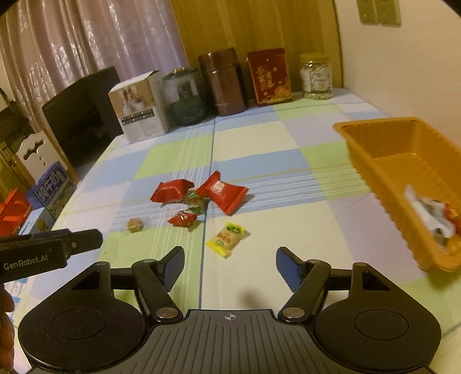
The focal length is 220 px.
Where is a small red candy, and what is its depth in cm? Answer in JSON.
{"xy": [183, 218], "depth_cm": 29.3}
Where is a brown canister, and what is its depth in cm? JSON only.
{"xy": [219, 66], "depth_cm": 50.0}
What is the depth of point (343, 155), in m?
0.340
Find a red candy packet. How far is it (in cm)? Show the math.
Position in the image: (228, 196)
Endpoints: (206, 180), (240, 203)
Size in pixels = √((240 - 206)² + (203 - 180)²) = 41 px
Real size ≈ 6.1 cm
Depth = focal length · real size / size in pixels = 220 · 6.1 / 41 = 32.7 cm
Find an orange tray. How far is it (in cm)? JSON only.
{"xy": [394, 153], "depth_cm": 30.1}
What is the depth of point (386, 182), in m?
0.185
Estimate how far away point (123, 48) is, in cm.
110.8
